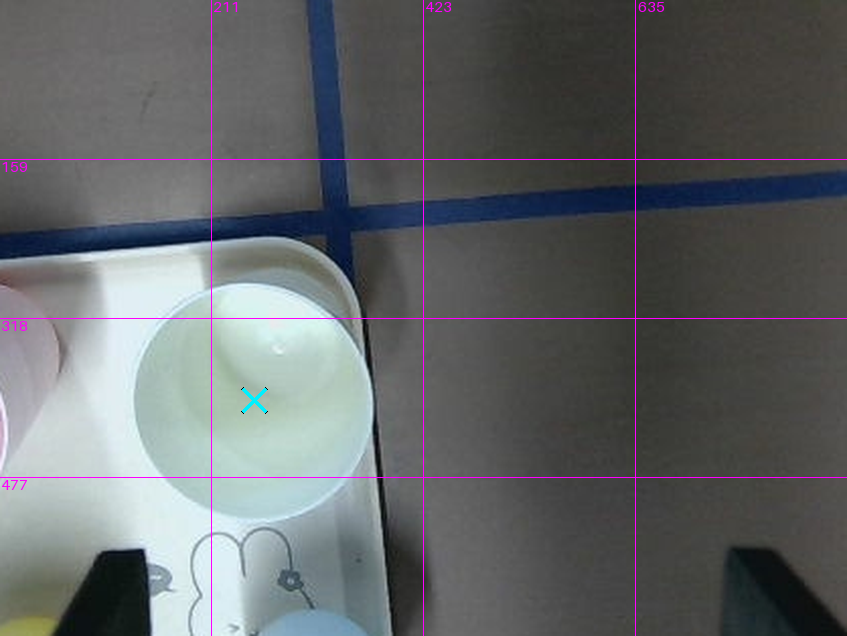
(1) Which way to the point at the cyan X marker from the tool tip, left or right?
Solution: Left.
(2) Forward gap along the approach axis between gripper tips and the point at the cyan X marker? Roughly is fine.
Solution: 214 millimetres.
